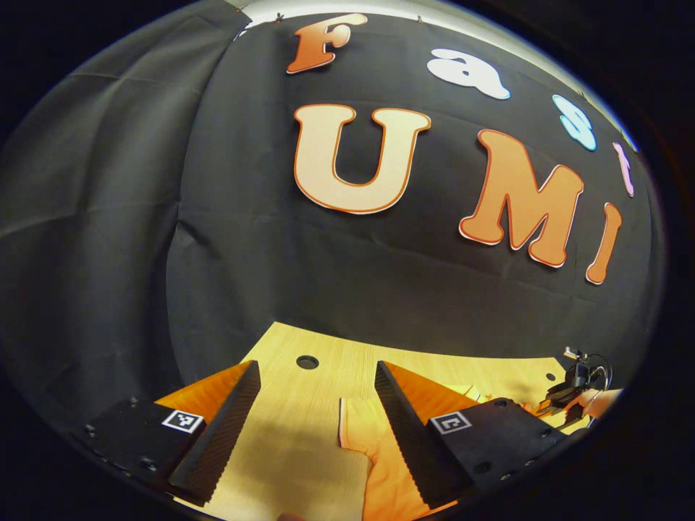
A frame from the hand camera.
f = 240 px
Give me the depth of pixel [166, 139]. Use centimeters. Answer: 33.6 cm
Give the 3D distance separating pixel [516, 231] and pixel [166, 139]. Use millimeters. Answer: 852 mm
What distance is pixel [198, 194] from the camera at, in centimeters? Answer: 45.8 cm
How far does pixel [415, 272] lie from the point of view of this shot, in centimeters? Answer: 55.2 cm
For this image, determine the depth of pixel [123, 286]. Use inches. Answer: 12.5 in
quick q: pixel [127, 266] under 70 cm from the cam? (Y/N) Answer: Y
